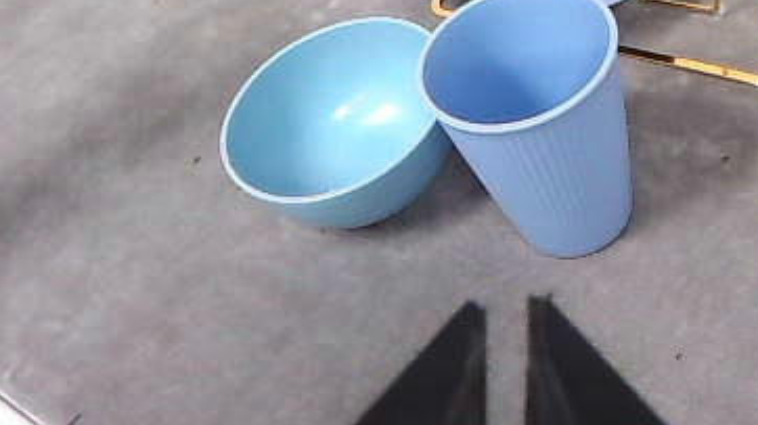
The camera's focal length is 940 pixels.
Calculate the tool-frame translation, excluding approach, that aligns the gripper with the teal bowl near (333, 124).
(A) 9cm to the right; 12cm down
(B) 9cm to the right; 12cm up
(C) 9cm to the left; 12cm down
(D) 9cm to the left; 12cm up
(C) 9cm to the left; 12cm down

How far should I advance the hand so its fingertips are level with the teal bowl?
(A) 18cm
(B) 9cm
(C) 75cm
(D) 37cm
(D) 37cm

